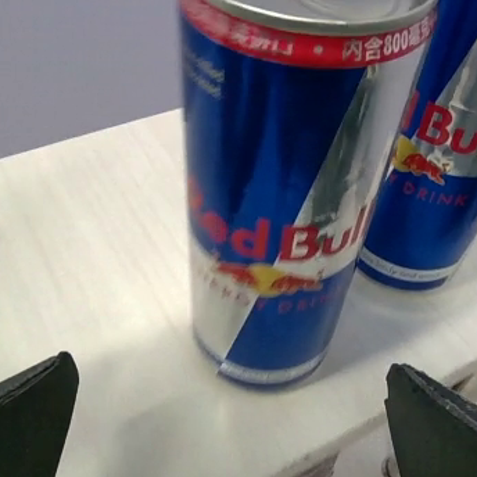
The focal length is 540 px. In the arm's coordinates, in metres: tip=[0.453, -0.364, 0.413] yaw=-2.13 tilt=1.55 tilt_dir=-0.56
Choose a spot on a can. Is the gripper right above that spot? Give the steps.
Can: at (301, 61)
Going straight down, the gripper lands at: (224, 445)
Gap right in the image ≈ 0.008 m
Gap up in the image ≈ 0.013 m
Image right, in the arm's axes = (cos(yaw), sin(yaw)) = (cos(-2.13), sin(-2.13)) = (-0.531, -0.848)
Image up, in the arm's axes = (-sin(yaw), cos(yaw)) = (0.848, -0.531)
Move = gap right * image right + gap up * image up = 0.008 * (-0.531, -0.848) + 0.013 * (0.848, -0.531) = (0.007, -0.014) m
Goal = tip + move = (0.453, -0.364) + (0.007, -0.014) = (0.460, -0.378) m
Length of the move = sqrt(0.007^2 + (-0.014)^2) = 0.016 m
Lined up (within 0.02 m)? 0.016 < 0.02, so yes
